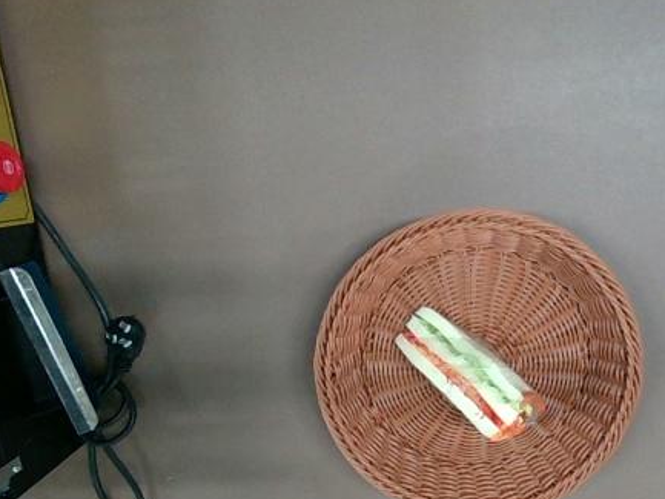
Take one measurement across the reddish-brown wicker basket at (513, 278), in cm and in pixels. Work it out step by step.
Actual size ~ 29.0 cm
Opposite edges: (315, 364), (641, 364)
Size in pixels = 641 - 315 = 326 px
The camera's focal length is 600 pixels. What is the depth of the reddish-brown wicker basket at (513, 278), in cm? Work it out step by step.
Depth = focal length * actual size / size in pixels = 600 * 29.0 / 326 = 53.4 cm
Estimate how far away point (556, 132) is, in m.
0.527
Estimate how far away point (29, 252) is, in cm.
54.7
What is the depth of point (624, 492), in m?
0.624
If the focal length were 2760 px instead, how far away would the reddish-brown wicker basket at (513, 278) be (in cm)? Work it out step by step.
Depth = focal length * actual size / size in pixels = 2760 * 29.0 / 326 = 245.5 cm
